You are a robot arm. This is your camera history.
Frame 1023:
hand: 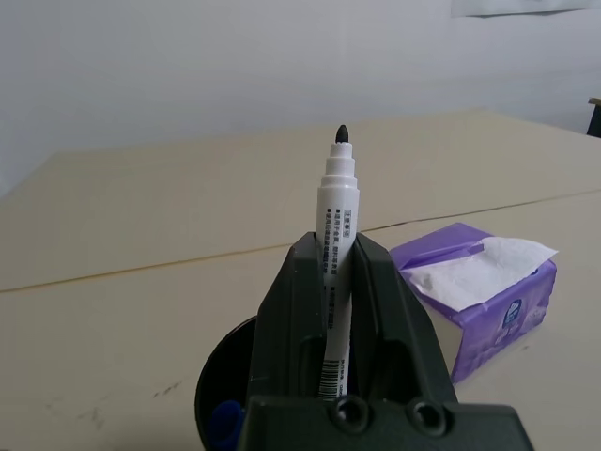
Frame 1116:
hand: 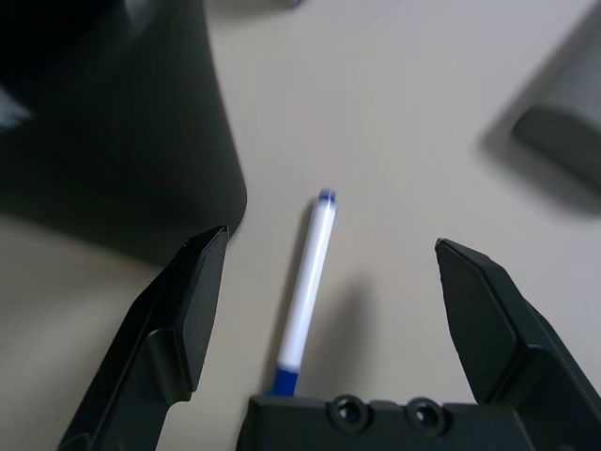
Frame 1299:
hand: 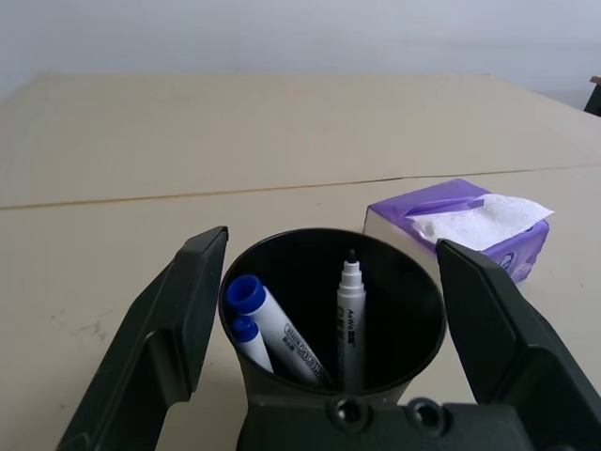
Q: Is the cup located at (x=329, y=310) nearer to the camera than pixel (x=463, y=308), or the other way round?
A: pixel (x=463, y=308)
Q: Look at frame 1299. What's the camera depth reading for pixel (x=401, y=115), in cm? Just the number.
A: 65.7
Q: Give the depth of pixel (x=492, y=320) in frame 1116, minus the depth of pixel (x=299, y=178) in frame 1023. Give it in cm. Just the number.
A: -51.7
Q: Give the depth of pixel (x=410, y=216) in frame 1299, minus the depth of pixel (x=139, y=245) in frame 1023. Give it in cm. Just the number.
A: -16.9
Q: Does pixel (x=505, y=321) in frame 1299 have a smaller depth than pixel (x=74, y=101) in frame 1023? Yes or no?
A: yes
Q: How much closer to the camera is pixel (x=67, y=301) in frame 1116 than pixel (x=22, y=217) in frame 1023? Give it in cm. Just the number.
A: 38.0
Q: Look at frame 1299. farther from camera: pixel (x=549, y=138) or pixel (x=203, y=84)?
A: pixel (x=203, y=84)
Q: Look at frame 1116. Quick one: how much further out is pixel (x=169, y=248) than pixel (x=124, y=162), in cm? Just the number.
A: 5.7
